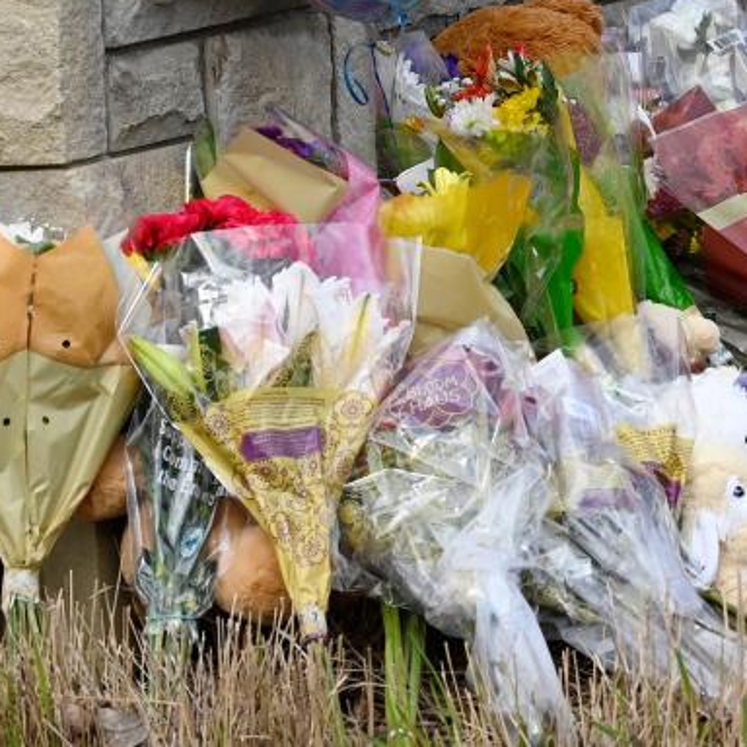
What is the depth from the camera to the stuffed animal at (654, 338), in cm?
670.3
